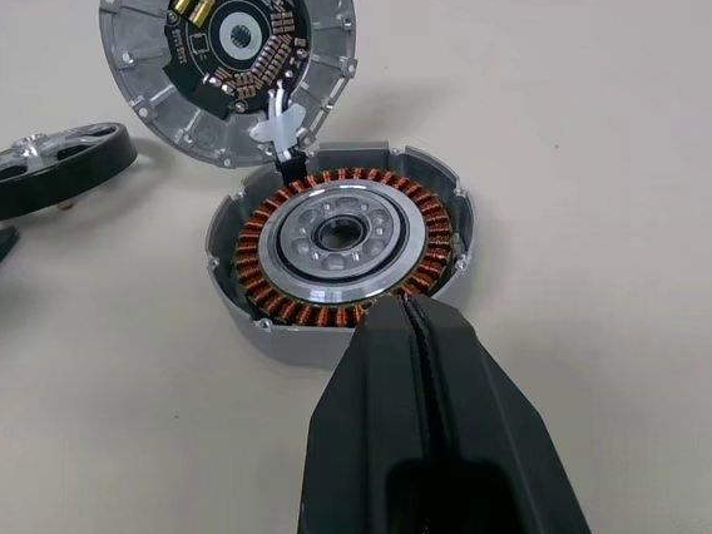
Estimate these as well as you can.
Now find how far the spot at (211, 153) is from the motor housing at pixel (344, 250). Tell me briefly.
0.064m or so.
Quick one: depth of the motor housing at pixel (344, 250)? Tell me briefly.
Maybe 0.169m.
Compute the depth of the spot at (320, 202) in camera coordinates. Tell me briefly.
Close to 0.185m.
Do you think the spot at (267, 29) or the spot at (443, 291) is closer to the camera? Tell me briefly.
Should be the spot at (443, 291).
